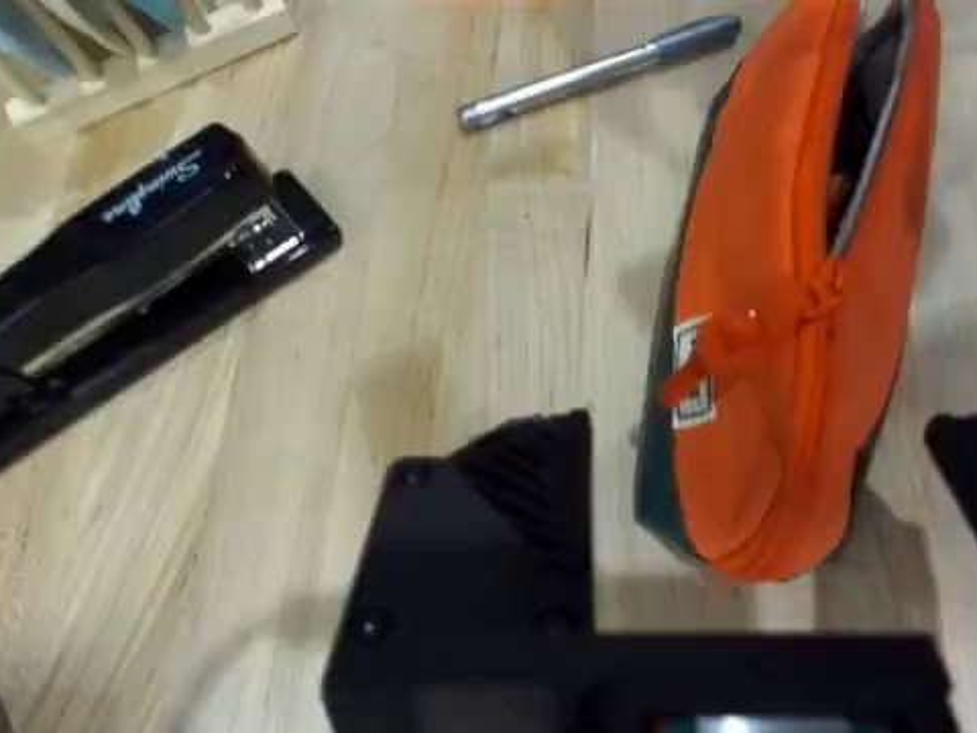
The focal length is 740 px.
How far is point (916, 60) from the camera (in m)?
0.247
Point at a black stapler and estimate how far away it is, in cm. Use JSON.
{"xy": [112, 267], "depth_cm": 25.0}
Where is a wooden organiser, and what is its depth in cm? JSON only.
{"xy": [141, 45], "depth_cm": 32.0}
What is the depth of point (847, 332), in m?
0.213
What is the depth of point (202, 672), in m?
0.255
